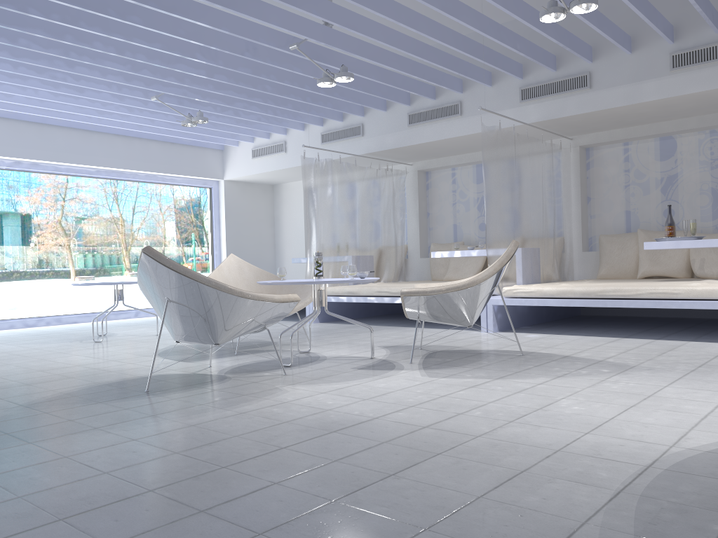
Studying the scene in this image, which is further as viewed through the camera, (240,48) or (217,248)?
(217,248)

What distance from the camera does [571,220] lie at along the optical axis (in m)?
6.91

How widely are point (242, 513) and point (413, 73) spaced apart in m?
5.19

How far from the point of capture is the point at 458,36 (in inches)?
211

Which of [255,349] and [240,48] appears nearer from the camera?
[255,349]

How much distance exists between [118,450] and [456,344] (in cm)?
302

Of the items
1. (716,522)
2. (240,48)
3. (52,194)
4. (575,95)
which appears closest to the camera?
(716,522)

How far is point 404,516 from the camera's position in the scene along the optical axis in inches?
59.9

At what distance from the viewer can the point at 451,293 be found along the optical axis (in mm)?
3729

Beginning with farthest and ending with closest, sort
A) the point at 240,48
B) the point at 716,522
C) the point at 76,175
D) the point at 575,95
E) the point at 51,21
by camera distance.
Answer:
the point at 76,175
the point at 575,95
the point at 240,48
the point at 51,21
the point at 716,522

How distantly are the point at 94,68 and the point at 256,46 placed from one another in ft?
5.25

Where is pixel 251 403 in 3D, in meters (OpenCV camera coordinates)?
(-0.49, 0.62, 2.86)

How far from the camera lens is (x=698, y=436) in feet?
6.98

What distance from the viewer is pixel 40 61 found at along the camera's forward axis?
17.8ft

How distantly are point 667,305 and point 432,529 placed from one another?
3693 mm

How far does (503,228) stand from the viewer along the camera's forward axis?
5.70 metres

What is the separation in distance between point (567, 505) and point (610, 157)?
608 centimetres

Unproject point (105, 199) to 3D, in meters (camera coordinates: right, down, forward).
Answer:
(-4.04, -1.11, 9.92)

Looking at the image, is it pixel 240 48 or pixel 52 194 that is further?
pixel 52 194

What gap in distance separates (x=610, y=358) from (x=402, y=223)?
4.64 meters

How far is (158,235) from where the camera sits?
10620mm

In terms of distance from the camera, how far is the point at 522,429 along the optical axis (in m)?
2.28

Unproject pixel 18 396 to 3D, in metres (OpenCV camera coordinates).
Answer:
(-1.76, 0.66, 3.21)
